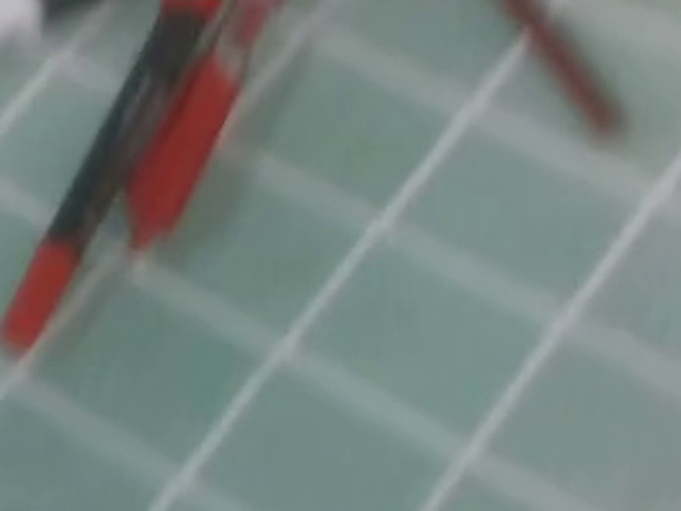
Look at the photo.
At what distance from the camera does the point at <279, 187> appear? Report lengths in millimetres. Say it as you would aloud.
three hundred seventy-nine millimetres

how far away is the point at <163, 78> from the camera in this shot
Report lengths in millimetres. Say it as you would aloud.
three hundred eighty-seven millimetres

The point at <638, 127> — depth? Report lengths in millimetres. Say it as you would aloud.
three hundred eighty-two millimetres

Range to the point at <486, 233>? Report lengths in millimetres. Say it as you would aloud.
three hundred sixty-eight millimetres

